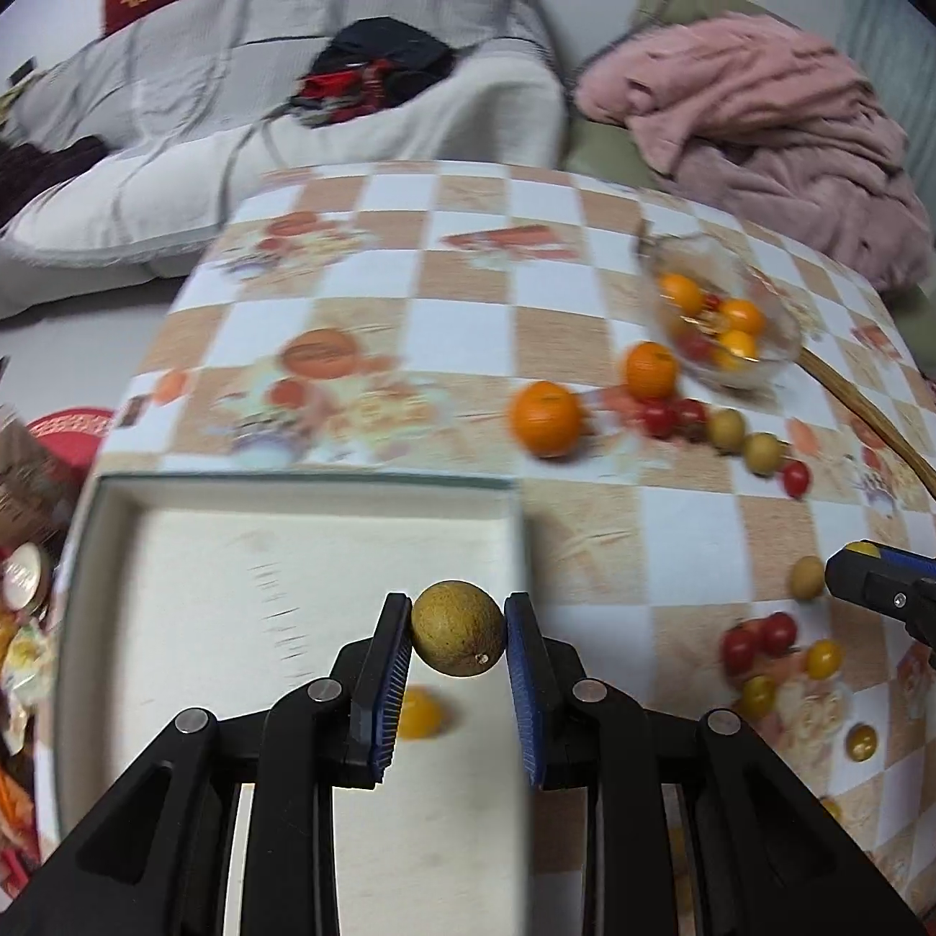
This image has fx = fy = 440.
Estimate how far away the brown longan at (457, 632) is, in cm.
11.3
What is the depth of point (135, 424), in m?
0.23
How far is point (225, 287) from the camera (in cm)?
28.3
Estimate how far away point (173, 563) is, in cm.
18.9
